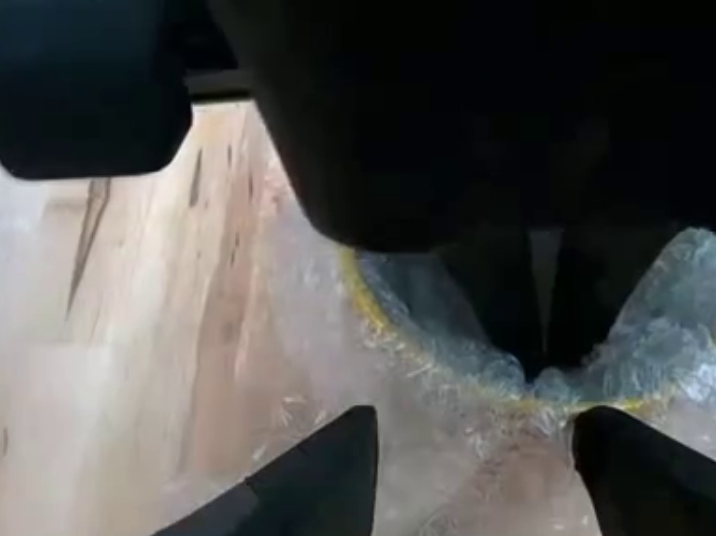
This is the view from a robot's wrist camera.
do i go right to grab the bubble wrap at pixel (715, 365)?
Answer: yep
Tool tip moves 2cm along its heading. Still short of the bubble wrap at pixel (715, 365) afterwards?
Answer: nope
